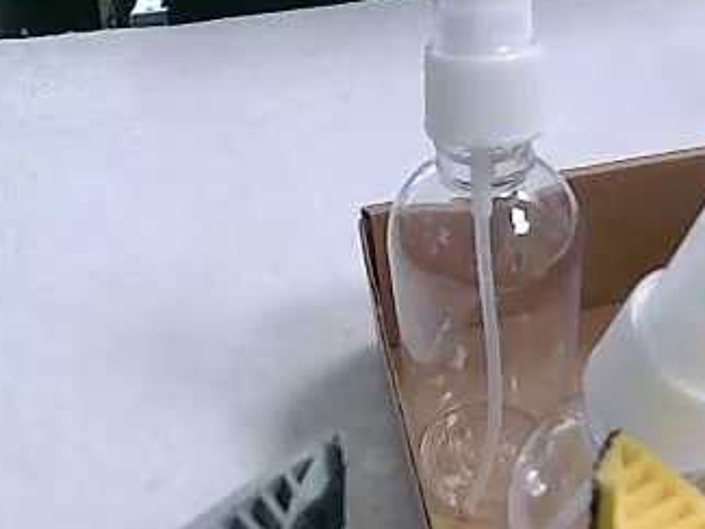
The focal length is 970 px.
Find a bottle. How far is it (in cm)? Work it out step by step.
Pixel: (484, 222)
Endpoints: (390, 217), (576, 201)
Size in the image = √((576 - 390)² + (217 - 201)²) = 187 px
True size ≈ 4.1 cm
Depth = focal length × true size / size in the image = 970 × 4.1 / 187 = 21.3 cm
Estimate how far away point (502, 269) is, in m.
0.21
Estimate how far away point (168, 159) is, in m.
0.40
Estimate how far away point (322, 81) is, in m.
0.44
